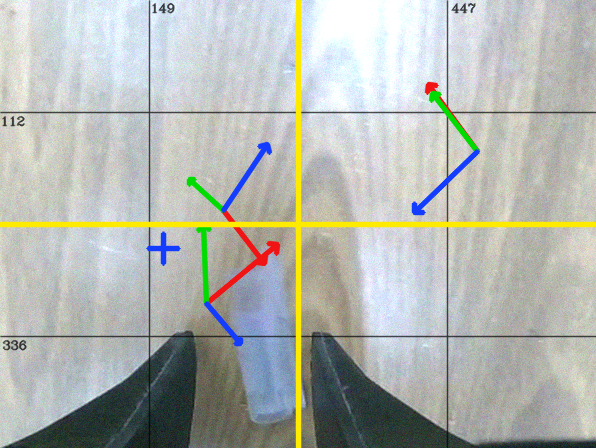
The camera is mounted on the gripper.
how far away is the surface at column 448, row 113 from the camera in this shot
around 15.1 cm

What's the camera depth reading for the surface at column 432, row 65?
around 15.0 cm

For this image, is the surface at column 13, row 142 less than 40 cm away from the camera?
yes

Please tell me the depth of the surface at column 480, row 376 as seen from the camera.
around 15.5 cm

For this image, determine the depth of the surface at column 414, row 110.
around 15.0 cm

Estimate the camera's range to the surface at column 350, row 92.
around 14.9 cm

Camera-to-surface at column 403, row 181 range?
around 15.1 cm

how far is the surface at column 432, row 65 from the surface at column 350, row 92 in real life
around 2.2 cm

